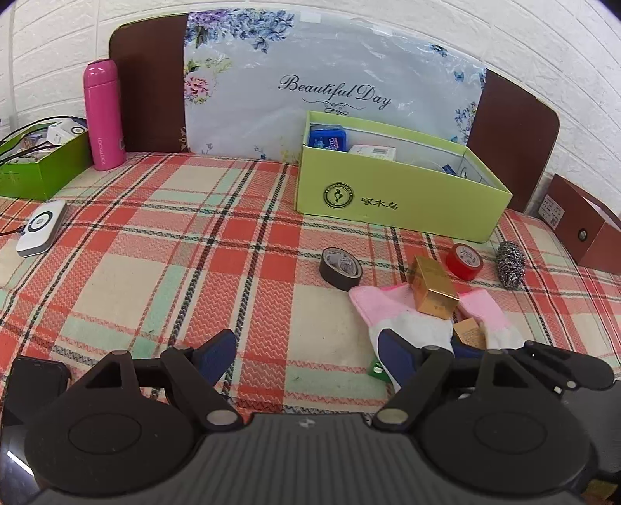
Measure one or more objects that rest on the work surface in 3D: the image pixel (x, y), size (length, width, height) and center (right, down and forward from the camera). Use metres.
black tape roll: [338, 267], [0.044, 0.030, 0.018], [0.028, 0.017, 0.274] m

